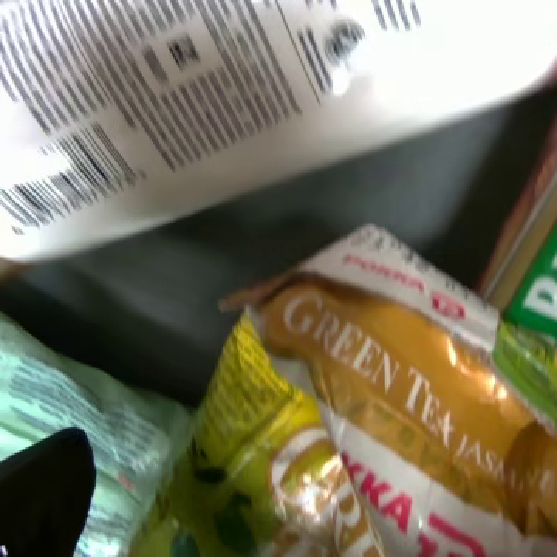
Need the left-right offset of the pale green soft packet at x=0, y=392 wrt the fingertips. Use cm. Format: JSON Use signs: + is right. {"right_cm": -9.2}
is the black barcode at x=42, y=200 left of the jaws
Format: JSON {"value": true}
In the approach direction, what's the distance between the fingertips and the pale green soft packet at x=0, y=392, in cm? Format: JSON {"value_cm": 3.5}
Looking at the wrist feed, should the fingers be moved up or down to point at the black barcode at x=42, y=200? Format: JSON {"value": "up"}
